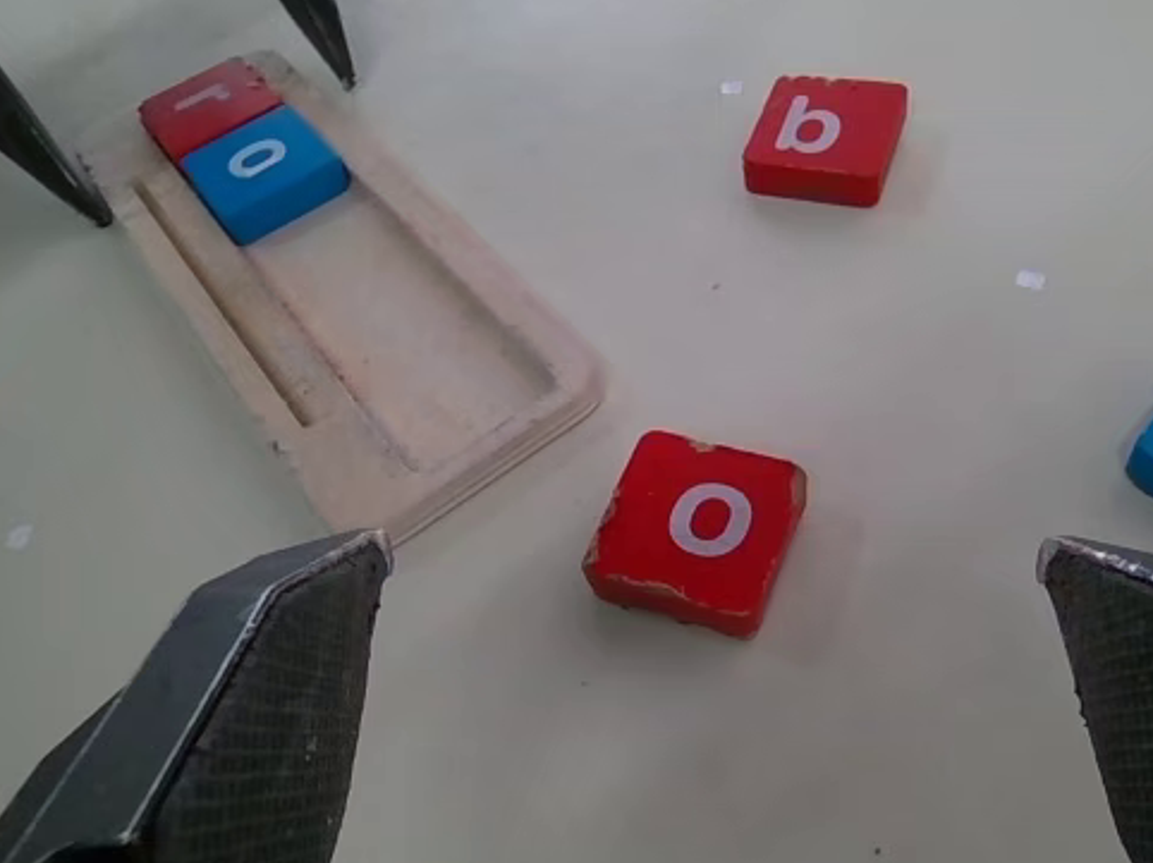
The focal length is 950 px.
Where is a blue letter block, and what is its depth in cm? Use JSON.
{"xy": [269, 170], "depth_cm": 23.2}
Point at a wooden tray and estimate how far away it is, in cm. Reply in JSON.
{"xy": [400, 366], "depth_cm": 20.2}
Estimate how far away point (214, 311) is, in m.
0.217
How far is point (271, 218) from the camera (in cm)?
23.0
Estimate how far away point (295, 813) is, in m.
0.075
